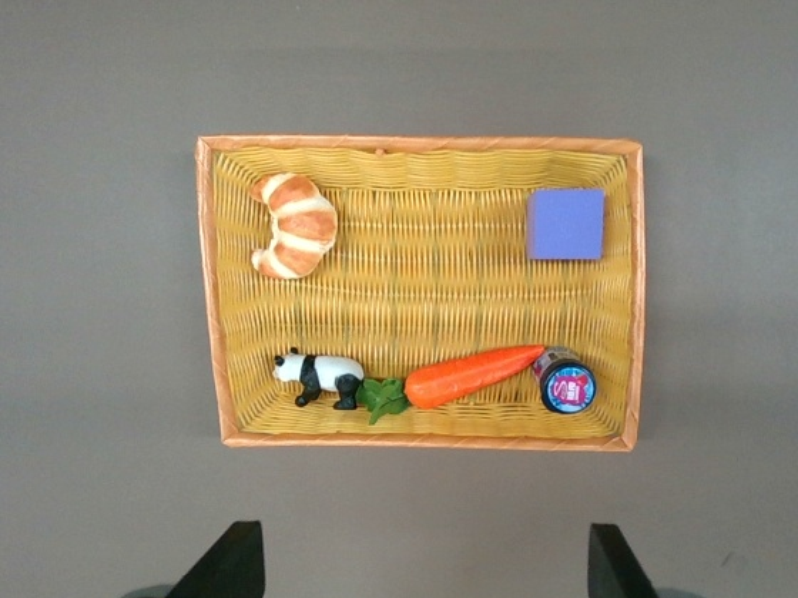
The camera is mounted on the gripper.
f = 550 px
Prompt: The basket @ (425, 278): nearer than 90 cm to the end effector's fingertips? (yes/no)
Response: Yes.

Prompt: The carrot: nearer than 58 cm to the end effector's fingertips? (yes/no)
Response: Yes.

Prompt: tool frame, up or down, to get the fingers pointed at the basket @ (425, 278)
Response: Up.

